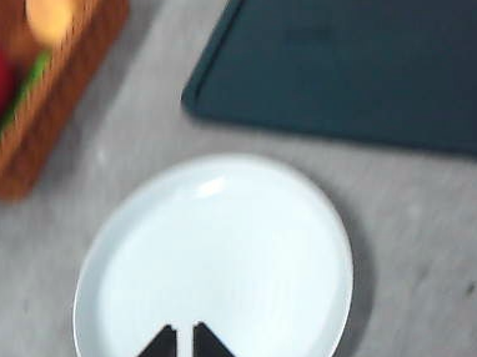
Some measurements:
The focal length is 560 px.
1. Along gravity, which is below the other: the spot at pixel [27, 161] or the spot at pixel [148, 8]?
The spot at pixel [148, 8].
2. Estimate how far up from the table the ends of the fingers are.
20.8 centimetres.
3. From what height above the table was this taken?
31.8 centimetres.
